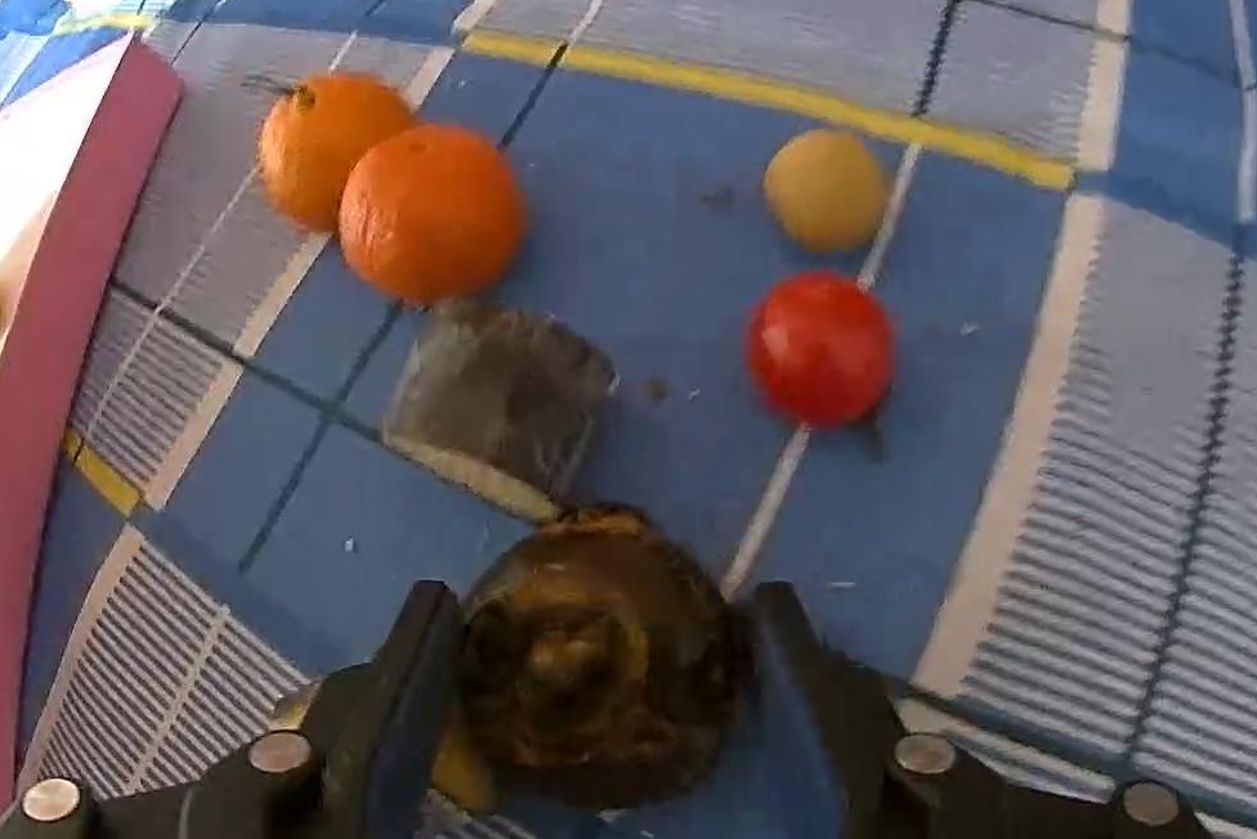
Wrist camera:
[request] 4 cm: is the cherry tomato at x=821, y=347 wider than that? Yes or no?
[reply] No
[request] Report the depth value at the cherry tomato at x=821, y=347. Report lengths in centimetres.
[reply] 12.7 cm
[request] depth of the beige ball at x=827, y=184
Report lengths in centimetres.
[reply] 14.3 cm
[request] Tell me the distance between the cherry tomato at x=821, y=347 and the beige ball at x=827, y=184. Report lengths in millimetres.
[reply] 36 mm
